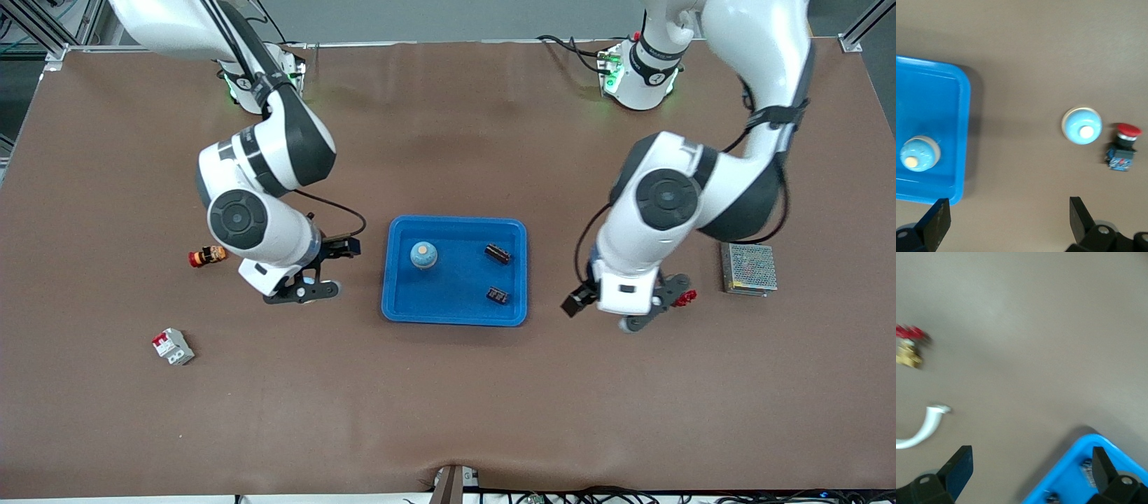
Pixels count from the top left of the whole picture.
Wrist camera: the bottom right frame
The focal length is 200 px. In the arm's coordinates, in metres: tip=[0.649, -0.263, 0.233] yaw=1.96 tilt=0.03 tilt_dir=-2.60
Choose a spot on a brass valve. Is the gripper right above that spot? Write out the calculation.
Brass valve: pixel (907, 349)
Going straight down, the gripper lands at: (1040, 404)
Offset right in the picture: about -0.244 m
Offset up in the picture: about 0.112 m
Picture right, in the arm's axes = (cos(yaw), sin(yaw)) = (cos(1.96), sin(1.96)) = (-0.379, 0.925)
Picture up, in the arm's axes = (-sin(yaw), cos(yaw)) = (-0.925, -0.379)
Move = offset right * picture right + offset up * picture up = -0.244 * (-0.379, 0.925) + 0.112 * (-0.925, -0.379) = (-0.011, -0.268) m
Target = tip + move = (0.649, -0.263) + (-0.011, -0.268) = (0.638, -0.531) m
Distance to move = sqrt((-0.011)^2 + (-0.268)^2) = 0.268 m
Lined up (within 0.02 m)? 0.268 >= 0.02, so no
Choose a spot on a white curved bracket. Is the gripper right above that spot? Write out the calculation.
White curved bracket: pixel (924, 433)
Going straight down, the gripper lands at: (1040, 404)
Offset right in the picture: about -0.225 m
Offset up in the picture: about -0.049 m
Picture right, in the arm's axes = (cos(yaw), sin(yaw)) = (cos(1.96), sin(1.96)) = (-0.379, 0.925)
Picture up, in the arm's axes = (-sin(yaw), cos(yaw)) = (-0.925, -0.379)
Move = offset right * picture right + offset up * picture up = -0.225 * (-0.379, 0.925) + (-0.049) * (-0.925, -0.379) = (0.131, -0.190) m
Target = tip + move = (0.649, -0.263) + (0.131, -0.190) = (0.780, -0.453) m
Distance to move = sqrt(0.131^2 + (-0.190)^2) = 0.231 m
Lined up (within 0.02 m)? 0.231 >= 0.02, so no
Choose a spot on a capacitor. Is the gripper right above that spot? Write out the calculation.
Capacitor: pixel (1086, 473)
Going straight down, the gripper lands at: (1040, 404)
Offset right in the picture: about 0.086 m
Offset up in the picture: about -0.129 m
Picture right, in the arm's axes = (cos(yaw), sin(yaw)) = (cos(1.96), sin(1.96)) = (-0.379, 0.925)
Picture up, in the arm's axes = (-sin(yaw), cos(yaw)) = (-0.925, -0.379)
Move = offset right * picture right + offset up * picture up = 0.086 * (-0.379, 0.925) + (-0.129) * (-0.925, -0.379) = (0.087, 0.128) m
Target = tip + move = (0.649, -0.263) + (0.087, 0.128) = (0.736, -0.135) m
Distance to move = sqrt(0.087^2 + 0.128^2) = 0.155 m
Lined up (within 0.02 m)? 0.155 >= 0.02, so no
